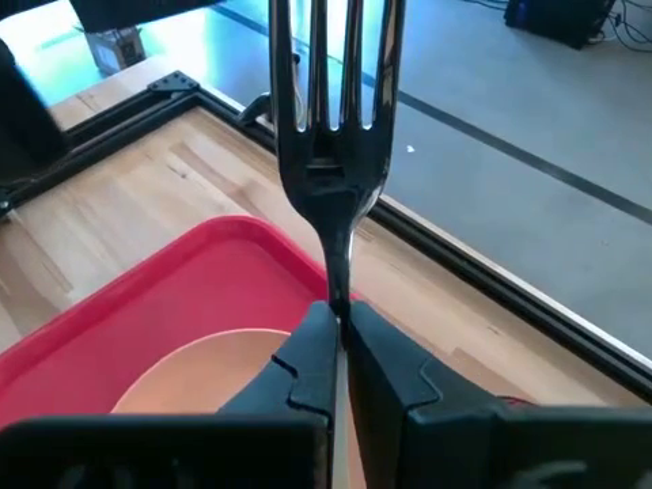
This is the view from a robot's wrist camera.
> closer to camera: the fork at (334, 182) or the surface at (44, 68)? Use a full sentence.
The nearer to the camera, of the fork at (334, 182) and the surface at (44, 68), is the fork at (334, 182).
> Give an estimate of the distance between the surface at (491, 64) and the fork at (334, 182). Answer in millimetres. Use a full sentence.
The straight-line distance between the surface at (491, 64) and the fork at (334, 182) is 2626 mm.
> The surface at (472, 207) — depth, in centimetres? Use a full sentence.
The surface at (472, 207) lies at roughly 175.5 cm from the camera.
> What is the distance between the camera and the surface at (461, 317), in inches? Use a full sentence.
The surface at (461, 317) is at a depth of 18.3 in.
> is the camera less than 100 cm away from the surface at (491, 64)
No.
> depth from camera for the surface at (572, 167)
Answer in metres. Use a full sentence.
From where the picture was taken, the surface at (572, 167) is about 1.898 m away.
